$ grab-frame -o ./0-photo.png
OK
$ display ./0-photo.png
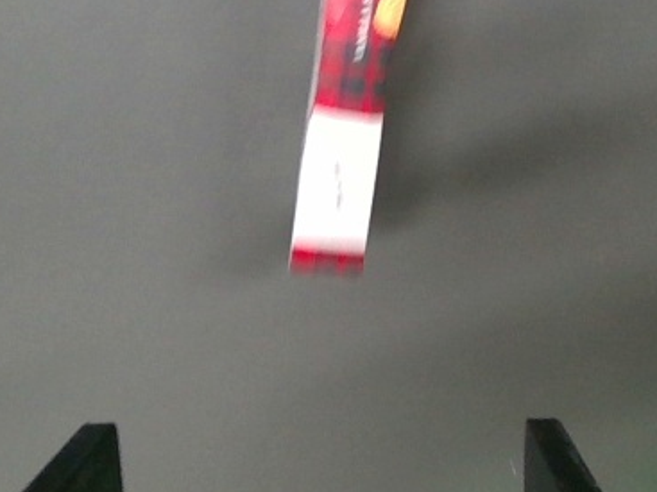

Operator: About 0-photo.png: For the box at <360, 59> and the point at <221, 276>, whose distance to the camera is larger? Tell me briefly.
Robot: I'd go with the point at <221, 276>.
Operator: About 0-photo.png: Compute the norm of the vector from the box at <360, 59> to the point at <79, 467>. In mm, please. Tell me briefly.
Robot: I'd say 254 millimeters.
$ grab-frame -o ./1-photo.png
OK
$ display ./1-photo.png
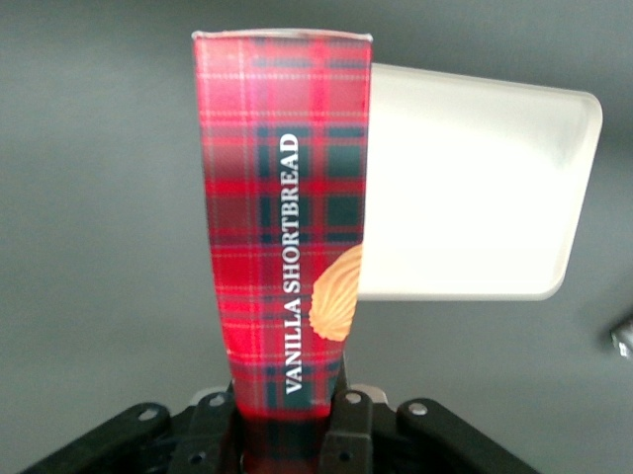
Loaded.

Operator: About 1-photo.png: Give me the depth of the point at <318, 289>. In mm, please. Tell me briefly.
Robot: About 91 millimeters.
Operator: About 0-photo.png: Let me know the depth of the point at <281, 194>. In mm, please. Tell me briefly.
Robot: That's 472 millimeters.
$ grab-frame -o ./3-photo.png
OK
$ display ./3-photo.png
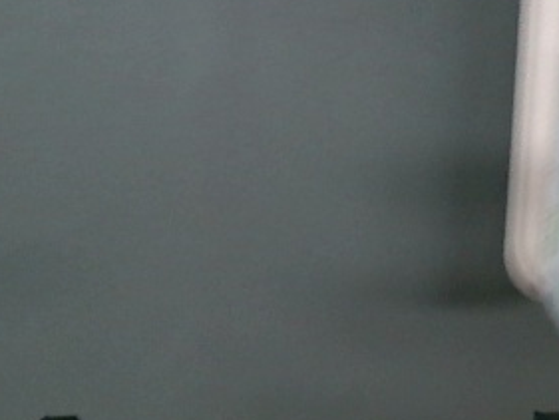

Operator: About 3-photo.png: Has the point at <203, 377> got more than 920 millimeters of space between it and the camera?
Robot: no
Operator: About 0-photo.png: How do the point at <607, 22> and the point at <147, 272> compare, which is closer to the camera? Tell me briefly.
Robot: Pretty sure it's the point at <607, 22>.
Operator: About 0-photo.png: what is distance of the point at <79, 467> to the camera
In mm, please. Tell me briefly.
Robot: 134 millimeters or so.
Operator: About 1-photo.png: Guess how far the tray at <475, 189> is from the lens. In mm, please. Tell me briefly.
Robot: I'd say 472 millimeters.
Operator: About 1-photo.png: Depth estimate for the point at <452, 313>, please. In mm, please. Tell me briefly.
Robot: It's 513 millimeters away.
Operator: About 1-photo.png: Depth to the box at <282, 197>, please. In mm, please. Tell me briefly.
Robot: Roughly 83 millimeters.
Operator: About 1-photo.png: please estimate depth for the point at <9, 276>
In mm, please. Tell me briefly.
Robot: That's 395 millimeters.
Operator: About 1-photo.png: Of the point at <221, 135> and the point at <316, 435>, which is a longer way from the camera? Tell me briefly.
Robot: The point at <316, 435> is the more distant one.
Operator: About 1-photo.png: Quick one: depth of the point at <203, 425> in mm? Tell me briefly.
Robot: Somewhere near 102 millimeters.
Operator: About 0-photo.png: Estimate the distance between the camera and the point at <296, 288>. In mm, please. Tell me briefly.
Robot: The camera is 503 millimeters from the point at <296, 288>.
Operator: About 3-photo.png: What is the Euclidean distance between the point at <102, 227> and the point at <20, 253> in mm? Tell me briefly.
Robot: Somewhere around 54 millimeters.
